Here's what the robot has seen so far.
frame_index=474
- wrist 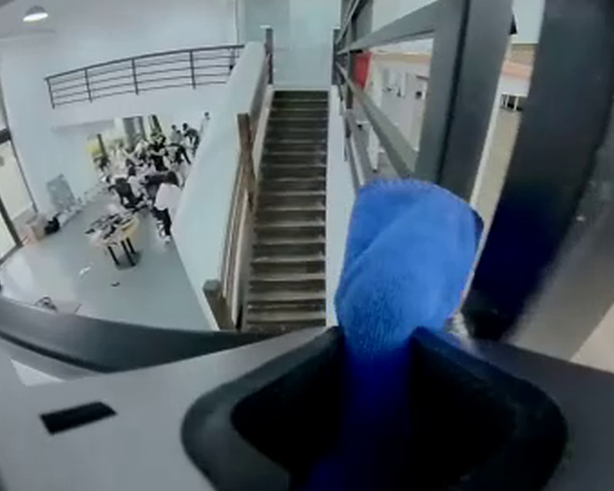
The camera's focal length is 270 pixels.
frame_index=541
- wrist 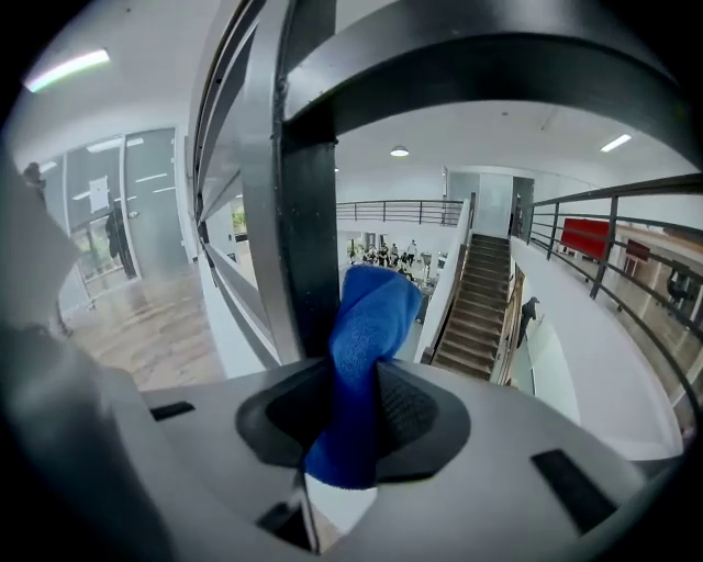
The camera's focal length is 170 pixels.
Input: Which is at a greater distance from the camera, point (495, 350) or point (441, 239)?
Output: point (441, 239)
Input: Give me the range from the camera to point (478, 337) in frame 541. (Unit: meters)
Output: 2.92 m
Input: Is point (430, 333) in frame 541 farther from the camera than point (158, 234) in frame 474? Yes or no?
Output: no
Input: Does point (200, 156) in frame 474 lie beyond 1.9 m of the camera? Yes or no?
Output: yes
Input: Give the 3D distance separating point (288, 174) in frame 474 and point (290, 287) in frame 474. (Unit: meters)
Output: 1.88 m
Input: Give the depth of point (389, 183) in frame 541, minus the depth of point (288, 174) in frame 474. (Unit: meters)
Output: 1.46 m
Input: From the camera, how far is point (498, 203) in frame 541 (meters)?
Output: 4.86 m
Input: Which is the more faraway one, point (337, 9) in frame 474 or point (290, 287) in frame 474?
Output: point (337, 9) in frame 474
